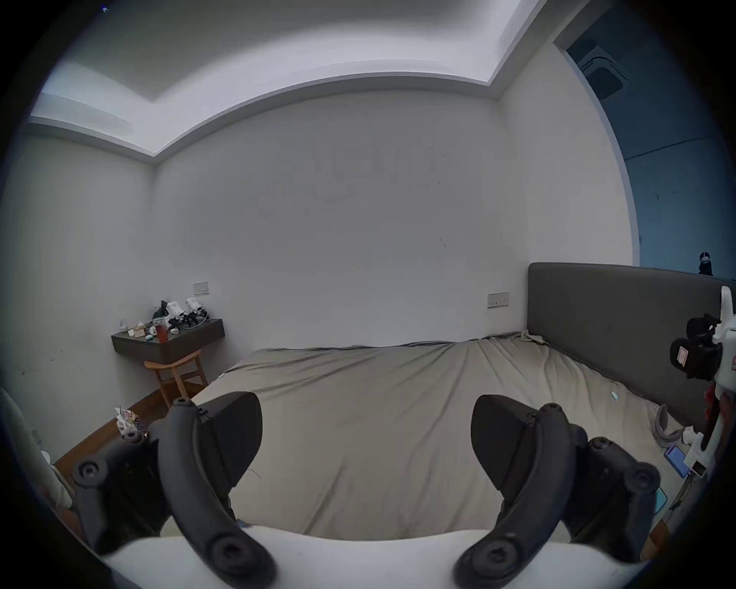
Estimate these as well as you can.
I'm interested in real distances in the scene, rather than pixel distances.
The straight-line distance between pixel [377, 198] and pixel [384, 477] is 1.36 m.
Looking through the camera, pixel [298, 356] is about 1.30 m away.
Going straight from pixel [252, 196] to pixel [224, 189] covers 0.30 m.
